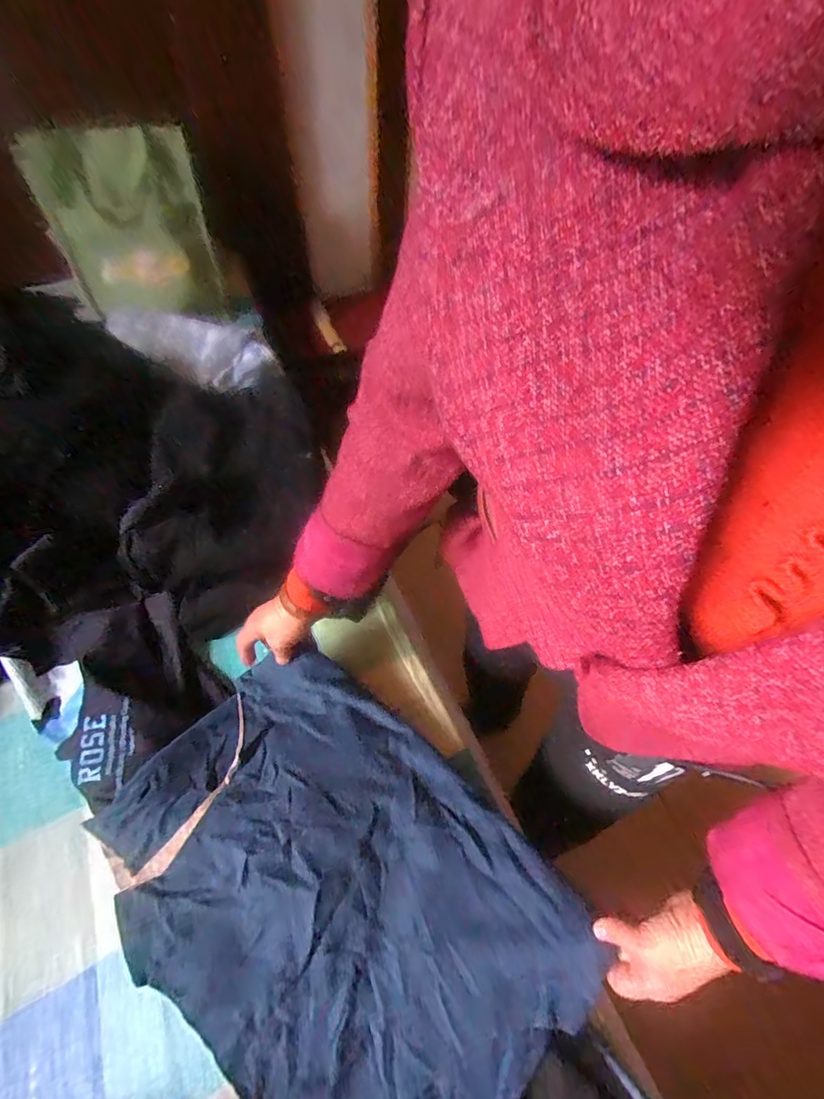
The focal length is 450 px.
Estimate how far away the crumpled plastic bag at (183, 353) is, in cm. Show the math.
Opposite edges: (113, 336), (275, 353)
Real size ≈ 33.0 cm
Apparent size = √((275 - 113)² + (353 - 336)²) = 163 px
Distance = focal length · real size / apparent size = 450 · 33.0 / 163 = 91.1 cm
